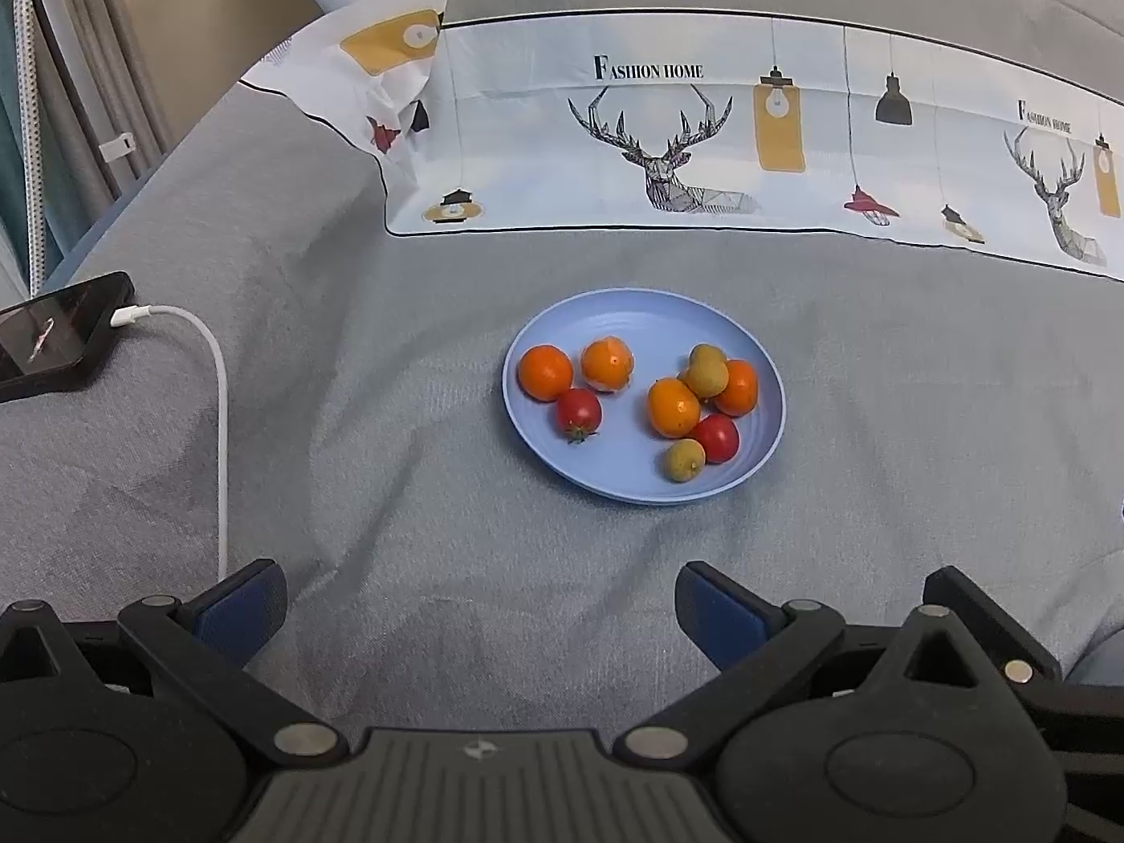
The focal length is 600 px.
If I want to set a napkin beside the black phone on the side away from the orange fruit at x=673, y=409, which side of the black phone is that in the image, right or left? left
From the camera's view, can you rule out the black phone being to the right of the orange fruit at x=673, y=409? yes
If the orange fruit at x=673, y=409 were picked up and set down right beside the black phone, would it have moved mostly toward the camera or away from the camera? toward the camera
